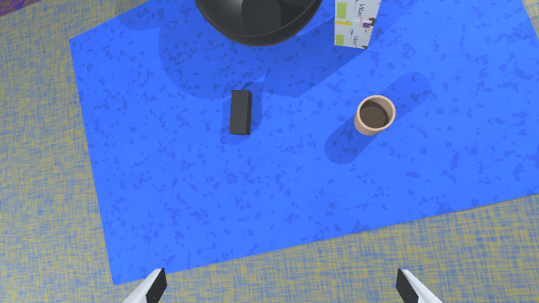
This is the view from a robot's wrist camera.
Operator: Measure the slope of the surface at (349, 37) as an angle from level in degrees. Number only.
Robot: 90
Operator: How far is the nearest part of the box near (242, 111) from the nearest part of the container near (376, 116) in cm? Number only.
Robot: 13
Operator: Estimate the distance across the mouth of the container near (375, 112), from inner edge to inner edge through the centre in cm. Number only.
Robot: 3
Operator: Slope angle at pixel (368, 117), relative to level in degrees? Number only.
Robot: 0
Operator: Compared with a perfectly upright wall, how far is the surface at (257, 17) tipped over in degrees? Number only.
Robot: 90
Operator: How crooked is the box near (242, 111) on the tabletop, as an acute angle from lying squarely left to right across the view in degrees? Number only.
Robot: 87
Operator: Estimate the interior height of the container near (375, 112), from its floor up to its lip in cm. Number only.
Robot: 4
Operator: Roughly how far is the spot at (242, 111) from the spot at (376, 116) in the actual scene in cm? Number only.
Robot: 16
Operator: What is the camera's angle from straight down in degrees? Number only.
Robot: 14
